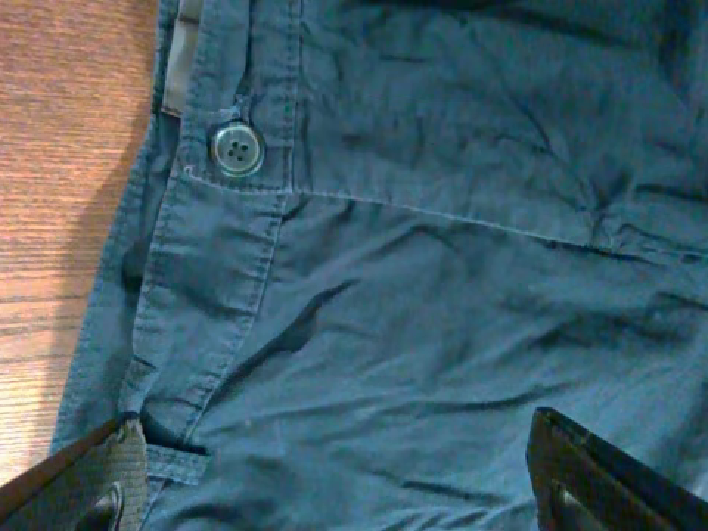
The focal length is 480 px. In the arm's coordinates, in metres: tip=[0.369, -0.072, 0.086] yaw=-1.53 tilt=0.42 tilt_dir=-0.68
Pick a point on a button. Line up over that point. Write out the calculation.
Button: pixel (236, 145)
Where the gripper would land: (268, 318)
Gap right in the picture ≈ -0.011 m
Gap up in the picture ≈ 0.066 m
Picture right, in the arm's axes = (cos(yaw), sin(yaw)) = (cos(-1.53), sin(-1.53)) = (0.041, -0.999)
Picture up, in the arm's axes = (-sin(yaw), cos(yaw)) = (0.999, 0.041)
Move = gap right × picture right + gap up × picture up = -0.011 × (0.041, -0.999) + 0.066 × (0.999, 0.041) = (0.065, 0.014) m
Target = tip + move = (0.369, -0.072) + (0.065, 0.014) = (0.434, -0.058) m
Distance to move = √(0.065² + 0.014²) = 0.066 m
Lined up before moving (within 0.02 m)? 0.066 ≥ 0.02, so no
